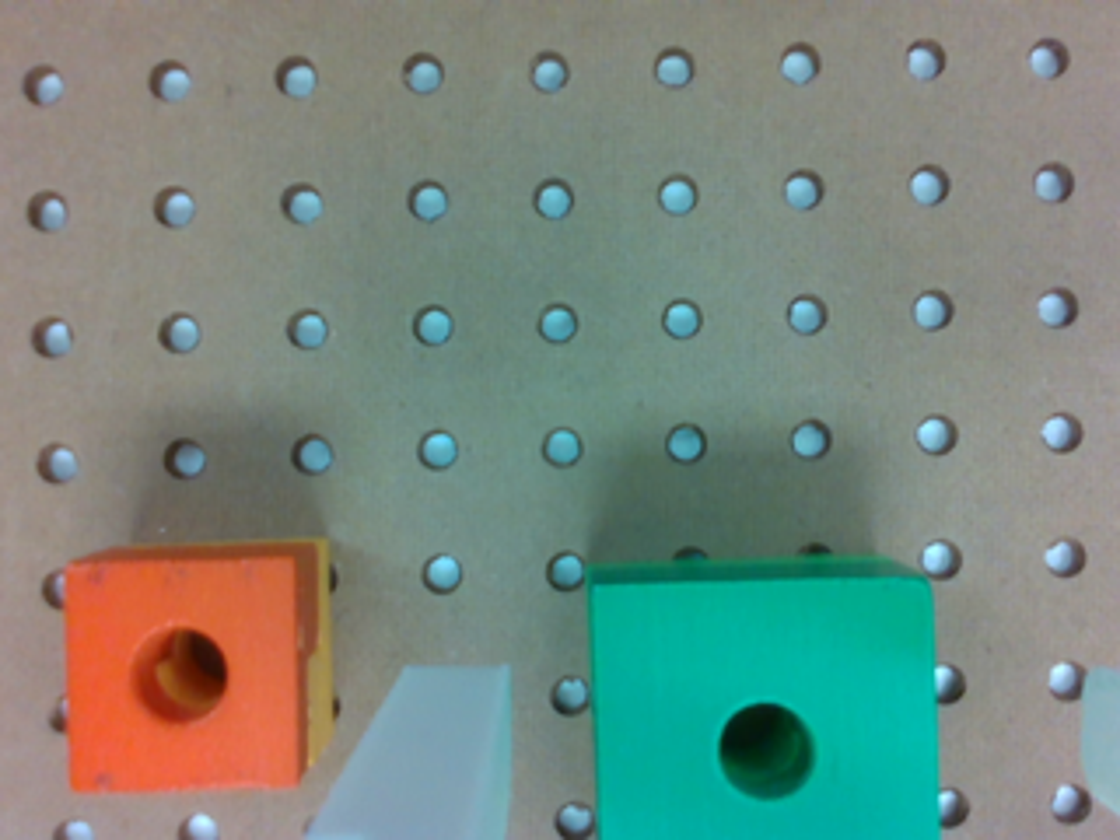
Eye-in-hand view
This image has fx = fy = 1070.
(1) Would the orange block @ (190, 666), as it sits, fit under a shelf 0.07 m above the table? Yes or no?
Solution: yes
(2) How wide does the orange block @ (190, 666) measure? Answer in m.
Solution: It's about 0.046 m across.
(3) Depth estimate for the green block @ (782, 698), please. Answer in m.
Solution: The green block @ (782, 698) sits about 0.188 m away.
